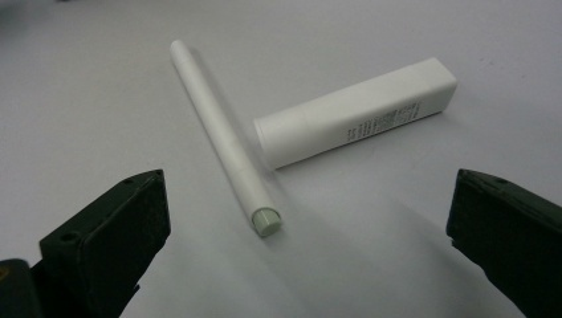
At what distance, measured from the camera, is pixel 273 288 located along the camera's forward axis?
110 mm

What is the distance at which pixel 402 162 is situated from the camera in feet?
0.417

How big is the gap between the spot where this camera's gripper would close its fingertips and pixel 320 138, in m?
0.021

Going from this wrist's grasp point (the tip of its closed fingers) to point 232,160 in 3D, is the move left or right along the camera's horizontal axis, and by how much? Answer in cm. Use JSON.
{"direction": "left", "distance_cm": 3.1}

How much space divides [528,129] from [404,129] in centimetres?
5.0

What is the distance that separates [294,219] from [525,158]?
0.324 ft

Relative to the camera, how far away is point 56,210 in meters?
0.148

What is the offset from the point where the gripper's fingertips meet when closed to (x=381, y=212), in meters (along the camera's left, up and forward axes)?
(-0.032, -0.015, 0.005)

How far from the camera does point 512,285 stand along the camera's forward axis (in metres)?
0.067

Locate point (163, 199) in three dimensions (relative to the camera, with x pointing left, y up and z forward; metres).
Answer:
(0.035, -0.012, 0.085)

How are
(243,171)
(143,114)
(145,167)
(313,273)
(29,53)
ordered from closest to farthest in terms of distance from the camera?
(313,273) < (243,171) < (145,167) < (143,114) < (29,53)

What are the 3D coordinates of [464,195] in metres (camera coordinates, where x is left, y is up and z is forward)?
(-0.049, -0.010, 0.076)

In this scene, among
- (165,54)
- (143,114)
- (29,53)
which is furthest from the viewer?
(29,53)

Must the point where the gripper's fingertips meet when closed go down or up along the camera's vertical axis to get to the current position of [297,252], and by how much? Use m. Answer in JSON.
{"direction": "down", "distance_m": 0.031}

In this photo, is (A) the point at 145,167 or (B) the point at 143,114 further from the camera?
(B) the point at 143,114

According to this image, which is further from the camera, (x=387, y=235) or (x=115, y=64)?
(x=115, y=64)

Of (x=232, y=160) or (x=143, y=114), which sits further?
(x=143, y=114)

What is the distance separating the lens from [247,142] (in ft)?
0.488

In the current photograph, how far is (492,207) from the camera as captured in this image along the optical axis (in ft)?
0.226

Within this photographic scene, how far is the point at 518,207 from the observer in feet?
0.207

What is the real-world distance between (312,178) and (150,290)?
0.083 metres

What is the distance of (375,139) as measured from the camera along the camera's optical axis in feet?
0.444

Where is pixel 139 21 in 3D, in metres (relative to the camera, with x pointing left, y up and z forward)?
(0.115, 0.112, 0.233)

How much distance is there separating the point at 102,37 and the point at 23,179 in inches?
5.05

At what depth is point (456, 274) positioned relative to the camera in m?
0.101

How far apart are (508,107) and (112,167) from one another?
20.1 centimetres

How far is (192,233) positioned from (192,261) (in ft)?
0.040
